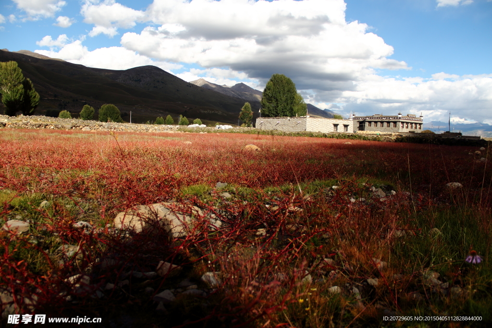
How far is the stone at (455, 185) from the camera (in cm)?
444.5
